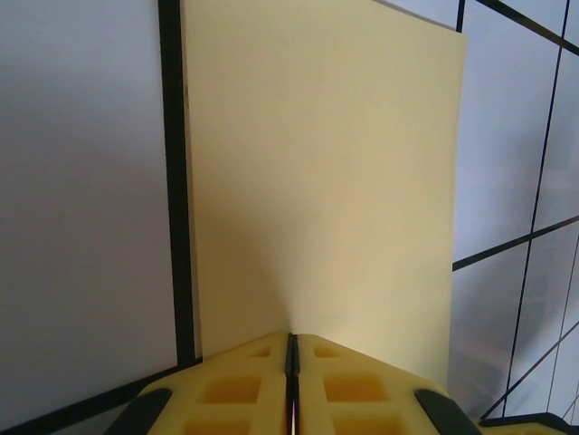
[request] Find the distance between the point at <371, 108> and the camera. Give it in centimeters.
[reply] 10.1cm
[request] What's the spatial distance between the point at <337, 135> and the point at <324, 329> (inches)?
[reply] 2.2in
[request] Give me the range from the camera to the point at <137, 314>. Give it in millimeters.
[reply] 69mm
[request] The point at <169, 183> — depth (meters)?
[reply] 0.068m
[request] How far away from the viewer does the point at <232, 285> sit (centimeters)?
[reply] 8.1cm
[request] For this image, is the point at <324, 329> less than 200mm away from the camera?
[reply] yep
